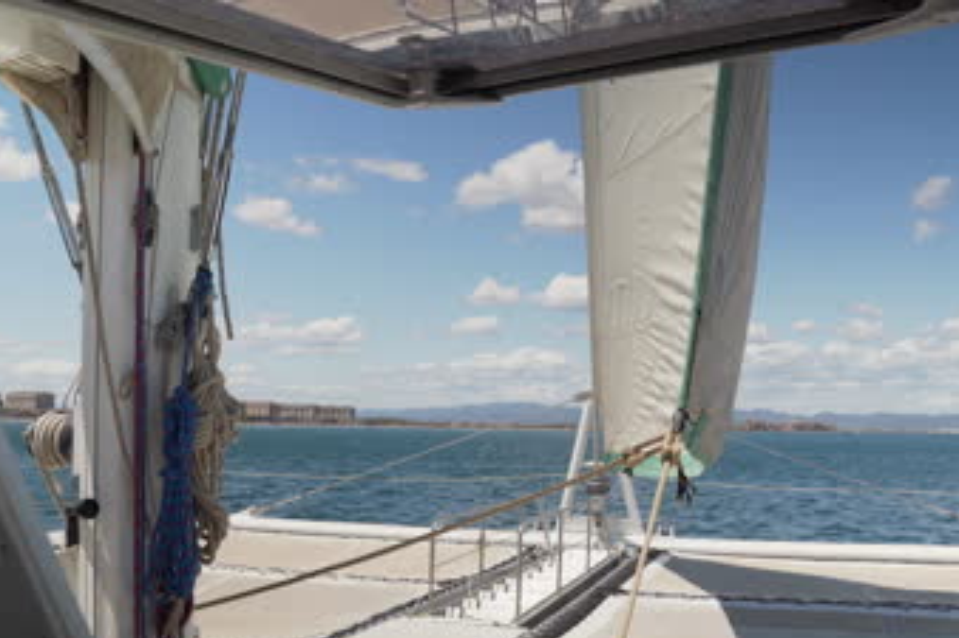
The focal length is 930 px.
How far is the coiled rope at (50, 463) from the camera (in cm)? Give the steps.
Endpoints: (59, 409), (59, 512)
Real span ≈ 35.4 cm
Apparent span = 512 - 409 = 103 px
Depth = focal length · real span / apparent span = 930 · 35.4 / 103 = 319.6 cm
